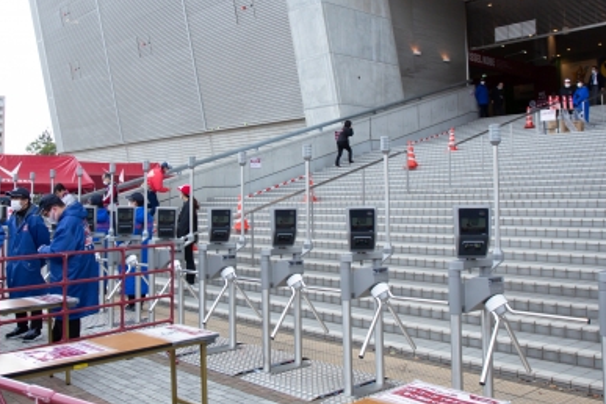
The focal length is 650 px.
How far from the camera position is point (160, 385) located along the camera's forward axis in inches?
264

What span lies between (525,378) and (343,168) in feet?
42.0

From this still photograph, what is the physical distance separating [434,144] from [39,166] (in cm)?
1230

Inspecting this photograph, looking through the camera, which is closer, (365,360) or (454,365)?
(454,365)

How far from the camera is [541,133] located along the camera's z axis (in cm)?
1920

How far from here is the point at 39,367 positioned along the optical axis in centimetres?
428

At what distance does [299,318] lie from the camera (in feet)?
23.2

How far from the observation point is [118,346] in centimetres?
490

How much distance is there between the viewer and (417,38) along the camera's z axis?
944 inches

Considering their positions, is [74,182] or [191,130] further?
[191,130]

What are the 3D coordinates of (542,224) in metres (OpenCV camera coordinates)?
(3.89, 0.36, 10.69)

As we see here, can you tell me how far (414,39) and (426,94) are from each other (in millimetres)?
2130

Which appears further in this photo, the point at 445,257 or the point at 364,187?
the point at 364,187

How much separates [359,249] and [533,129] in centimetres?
1583

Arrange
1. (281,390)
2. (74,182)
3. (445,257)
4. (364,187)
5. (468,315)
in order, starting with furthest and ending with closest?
(74,182)
(364,187)
(445,257)
(468,315)
(281,390)

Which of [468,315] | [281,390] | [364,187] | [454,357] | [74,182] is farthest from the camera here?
[74,182]

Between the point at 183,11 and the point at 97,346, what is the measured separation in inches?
824

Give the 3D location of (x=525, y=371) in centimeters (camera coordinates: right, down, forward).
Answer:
(218, 166, 654)

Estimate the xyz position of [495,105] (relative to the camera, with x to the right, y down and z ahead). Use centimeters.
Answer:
(765, -385, 2575)

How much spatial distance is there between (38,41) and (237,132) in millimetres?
15237

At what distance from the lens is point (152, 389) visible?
21.7 ft

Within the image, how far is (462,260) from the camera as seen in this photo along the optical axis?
18.7ft

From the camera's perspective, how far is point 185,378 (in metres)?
6.88
